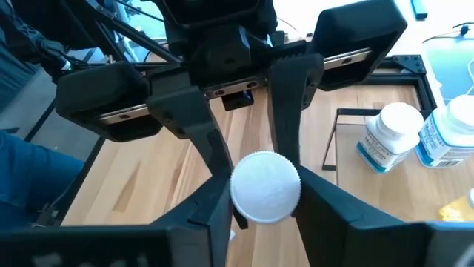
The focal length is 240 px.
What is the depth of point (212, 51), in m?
0.126
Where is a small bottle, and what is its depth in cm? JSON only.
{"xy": [456, 211], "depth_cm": 26.1}
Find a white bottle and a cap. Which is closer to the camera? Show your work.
White bottle: at (390, 139), depth ≈ 25.5 cm
Cap: at (265, 182), depth ≈ 8.8 cm
Compare the depths: 8.8 < 25.5
Closer to the camera: cap
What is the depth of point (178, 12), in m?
0.117
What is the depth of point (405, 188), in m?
0.284
